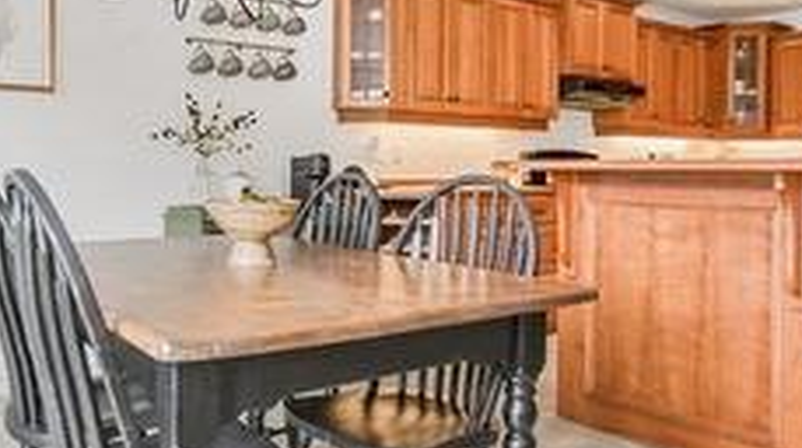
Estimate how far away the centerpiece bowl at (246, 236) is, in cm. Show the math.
Opposite edges: (205, 205), (298, 205)
Physical size ≈ 23.0 cm
Apparent size = 298 - 205 = 93 px
Focal length ≈ 770 px
Depth = focal length * physical size / apparent size = 770 * 23.0 / 93 = 190.4 cm
